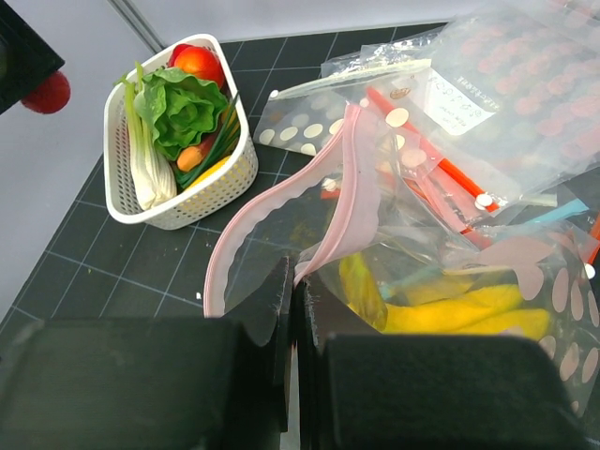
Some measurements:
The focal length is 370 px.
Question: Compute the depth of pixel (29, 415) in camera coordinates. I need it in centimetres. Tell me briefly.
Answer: Depth: 2.9 centimetres.

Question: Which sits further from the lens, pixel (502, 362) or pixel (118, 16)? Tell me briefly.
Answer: I'd go with pixel (118, 16).

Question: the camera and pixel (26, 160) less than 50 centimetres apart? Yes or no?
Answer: no

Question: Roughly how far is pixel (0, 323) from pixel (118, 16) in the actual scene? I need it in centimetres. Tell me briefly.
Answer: roughly 65.0 centimetres

